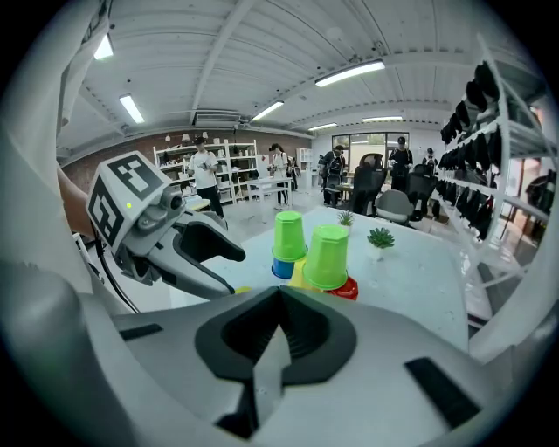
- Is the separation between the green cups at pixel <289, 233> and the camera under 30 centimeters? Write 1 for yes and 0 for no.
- 1
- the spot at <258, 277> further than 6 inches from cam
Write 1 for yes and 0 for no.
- 1
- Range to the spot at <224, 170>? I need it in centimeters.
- Approximately 370.4 centimeters.
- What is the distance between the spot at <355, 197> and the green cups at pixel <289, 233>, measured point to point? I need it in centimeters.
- About 132.9 centimeters apart.
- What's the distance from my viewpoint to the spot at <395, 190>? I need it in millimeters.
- Depth: 1176 millimeters.
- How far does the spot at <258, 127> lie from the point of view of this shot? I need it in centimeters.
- It's about 400.4 centimeters away.
